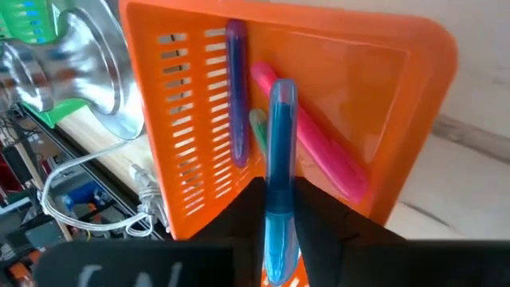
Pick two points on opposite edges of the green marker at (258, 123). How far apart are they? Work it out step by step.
Real size: about 2.6 cm
Endpoints: (257, 108), (260, 151)
Size in pixels = sqrt((260 - 257)^2 + (151 - 108)^2) = 43 px
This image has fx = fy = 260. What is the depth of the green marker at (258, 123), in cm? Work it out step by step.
Depth = focal length * real size / size in pixels = 260 * 2.6 / 43 = 15.7 cm
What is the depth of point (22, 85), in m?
0.159
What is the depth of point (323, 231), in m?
0.070
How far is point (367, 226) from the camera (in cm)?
6.5
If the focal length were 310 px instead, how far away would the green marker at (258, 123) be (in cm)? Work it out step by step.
Depth = focal length * real size / size in pixels = 310 * 2.6 / 43 = 18.7 cm
